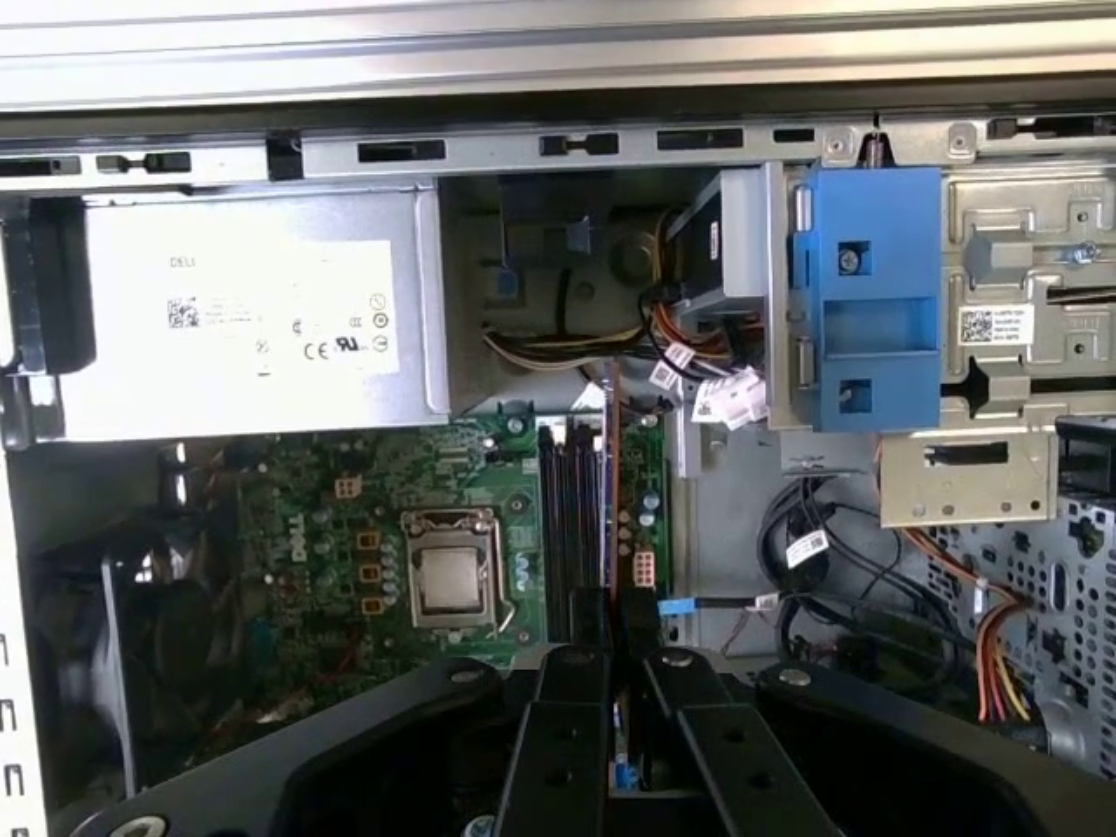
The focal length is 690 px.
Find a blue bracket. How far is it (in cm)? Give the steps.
Pixel: (865, 278)
Edges: (866, 170), (866, 431)
Size in pixels = 431 - 170 = 261 px
Actual size ≈ 8.1 cm
Depth = focal length × actual size / size in pixels = 690 × 8.1 / 261 = 21.4 cm
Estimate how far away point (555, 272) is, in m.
0.37
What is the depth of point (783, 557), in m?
0.40
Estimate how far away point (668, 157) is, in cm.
21.3
